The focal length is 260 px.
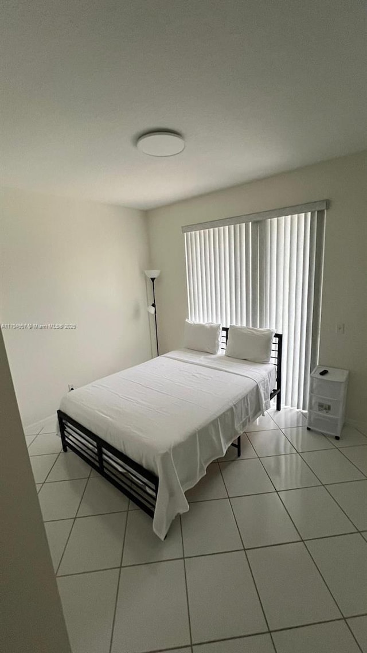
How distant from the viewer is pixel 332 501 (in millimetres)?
1860

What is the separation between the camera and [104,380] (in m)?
2.71

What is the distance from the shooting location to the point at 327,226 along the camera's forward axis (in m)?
2.56

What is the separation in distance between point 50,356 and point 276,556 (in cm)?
278

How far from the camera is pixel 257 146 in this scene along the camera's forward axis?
6.77 ft

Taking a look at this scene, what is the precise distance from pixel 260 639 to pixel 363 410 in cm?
213

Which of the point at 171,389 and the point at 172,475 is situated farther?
the point at 171,389

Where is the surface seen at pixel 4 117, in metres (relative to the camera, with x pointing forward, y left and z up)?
(1.50, 1.03, 1.20)

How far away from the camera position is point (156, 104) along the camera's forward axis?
1461 millimetres

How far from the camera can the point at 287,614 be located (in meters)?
1.27

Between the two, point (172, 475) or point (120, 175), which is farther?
point (120, 175)

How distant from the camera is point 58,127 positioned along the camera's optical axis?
164cm

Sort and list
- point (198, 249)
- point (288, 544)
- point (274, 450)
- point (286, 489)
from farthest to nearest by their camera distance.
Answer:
point (198, 249) > point (274, 450) > point (286, 489) > point (288, 544)

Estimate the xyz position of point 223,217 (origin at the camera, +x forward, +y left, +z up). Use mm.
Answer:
(3244, -501, 1355)

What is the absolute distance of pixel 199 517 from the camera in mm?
1794

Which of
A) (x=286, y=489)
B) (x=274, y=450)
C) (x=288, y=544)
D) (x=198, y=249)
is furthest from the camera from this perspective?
(x=198, y=249)

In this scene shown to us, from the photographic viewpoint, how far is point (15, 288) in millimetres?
2711

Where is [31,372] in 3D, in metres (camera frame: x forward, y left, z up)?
(2.91, 1.69, -0.51)

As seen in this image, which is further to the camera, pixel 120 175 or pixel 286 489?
pixel 120 175

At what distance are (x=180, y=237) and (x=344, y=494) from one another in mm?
3322

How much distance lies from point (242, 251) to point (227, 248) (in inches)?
8.5

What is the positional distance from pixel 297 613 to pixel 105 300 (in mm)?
3341

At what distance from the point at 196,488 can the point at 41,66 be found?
2686 millimetres
